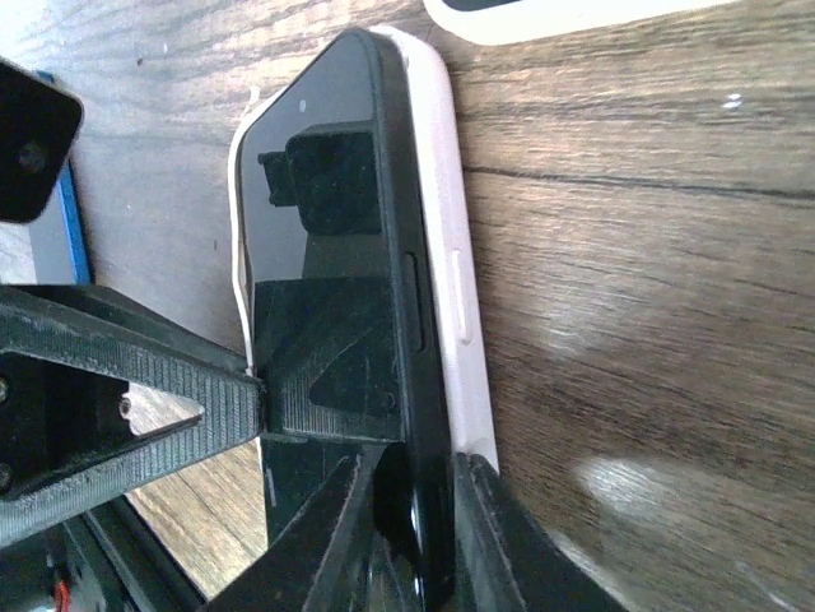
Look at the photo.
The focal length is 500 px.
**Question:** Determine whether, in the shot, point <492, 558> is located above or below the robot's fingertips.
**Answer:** Below

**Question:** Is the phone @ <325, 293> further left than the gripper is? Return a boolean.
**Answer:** True

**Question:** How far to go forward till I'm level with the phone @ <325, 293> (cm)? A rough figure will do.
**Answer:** 3 cm

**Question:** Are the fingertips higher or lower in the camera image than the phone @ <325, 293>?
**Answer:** Lower

